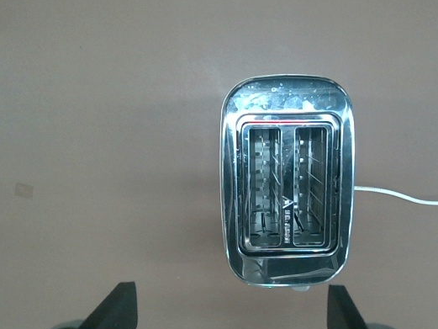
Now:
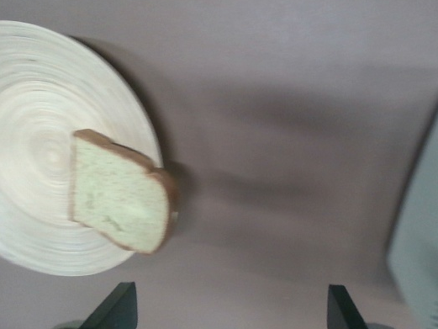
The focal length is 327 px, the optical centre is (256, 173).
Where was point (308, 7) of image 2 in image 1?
[139, 75]
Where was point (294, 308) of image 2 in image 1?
[185, 283]
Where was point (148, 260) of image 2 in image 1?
[68, 271]
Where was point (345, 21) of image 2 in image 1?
[163, 78]
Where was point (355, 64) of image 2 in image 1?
[175, 102]
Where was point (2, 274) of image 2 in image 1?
out of view
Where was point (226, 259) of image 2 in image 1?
[126, 255]
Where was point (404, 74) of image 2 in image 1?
[207, 102]
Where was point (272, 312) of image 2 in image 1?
[170, 291]
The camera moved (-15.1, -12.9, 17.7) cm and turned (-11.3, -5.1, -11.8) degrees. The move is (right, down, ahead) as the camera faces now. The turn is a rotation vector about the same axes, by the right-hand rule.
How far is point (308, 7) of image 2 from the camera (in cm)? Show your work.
Match in image 1: (139, 75)
Lens distortion: small
Without the rotation = (139, 75) rotated by (11.3, 5.1, 11.8) degrees = (192, -18)
Shift in x = 192 - 308 = -116 px
Pixels from centre = 192 - 256 = -64 px
Depth = (focal length * move right - pixels from centre * move ahead) / shift = (327 * (-15.1) - (-64) * 17.7) / (-116) = (-4937.7 - (-1132.8)) / (-116) = -3804.9 / (-116) = 32.8 cm
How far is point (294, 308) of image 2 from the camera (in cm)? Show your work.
Match in image 1: (185, 283)
Lens distortion: small
Without the rotation = (185, 283) rotated by (11.3, 5.1, 11.8) degrees = (204, 201)
Shift in y = 201 - 308 = -107 px
Pixels from centre = 201 - 173 = 28 px
Depth = (focal length * move down - pixels from centre * move ahead) / shift = (327 * (-12.9) - 28 * 17.7) / (-107) = (-4218.3 - 495.6) / (-107) = -4713.9 / (-107) = 44.1 cm
